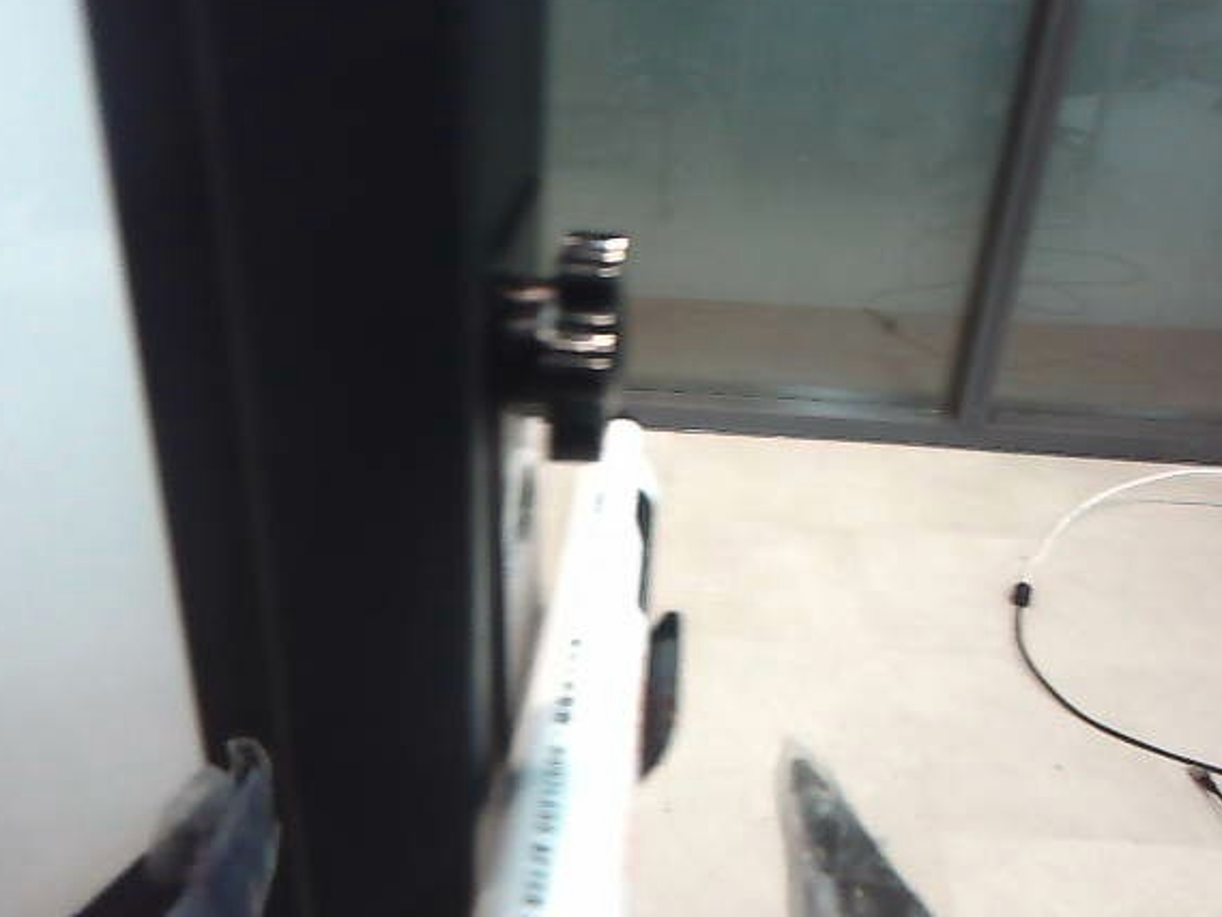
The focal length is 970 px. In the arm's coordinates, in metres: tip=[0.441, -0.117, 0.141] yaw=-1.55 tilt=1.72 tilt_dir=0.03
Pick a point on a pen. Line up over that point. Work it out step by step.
Pen: at (585, 681)
Going straight down, the gripper lands at: (526, 778)
Gap right in the image ≈ 0.005 m
Gap up in the image ≈ 0.015 m
Image right, in the arm's axes = (cos(yaw), sin(yaw)) = (cos(-1.55), sin(-1.55)) = (0.021, -1.000)
Image up, in the arm's axes = (-sin(yaw), cos(yaw)) = (1.000, 0.021)
Move = gap right × image right + gap up × image up = 0.005 × (0.021, -1.000) + 0.015 × (1.000, 0.021) = (0.015, -0.005) m
Goal = tip + move = (0.441, -0.117) + (0.015, -0.005) = (0.456, -0.122) m
Length of the move = √(0.015² + (-0.005)²) = 0.016 m
Lined up already (within 0.02 m)? 0.016 < 0.02, so yes
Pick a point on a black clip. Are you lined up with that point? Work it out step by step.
Black clip: at (574, 338)
Going straight down, the gripper lands at: (526, 778)
Gap right in the image ≈ 0.003 m
Gap up in the image ≈ 0.009 m
Image right, in the arm's axes = (cos(yaw), sin(yaw)) = (cos(-1.55), sin(-1.55)) = (0.021, -1.000)
Image up, in the arm's axes = (-sin(yaw), cos(yaw)) = (1.000, 0.021)
Move = gap right × image right + gap up × image up = 0.003 × (0.021, -1.000) + 0.009 × (1.000, 0.021) = (0.009, -0.003) m
Goal = tip + move = (0.441, -0.117) + (0.009, -0.003) = (0.450, -0.120) m
Length of the move = √(0.009² + (-0.003)²) = 0.009 m
Lined up (within 0.02 m)? 0.009 < 0.02, so yes
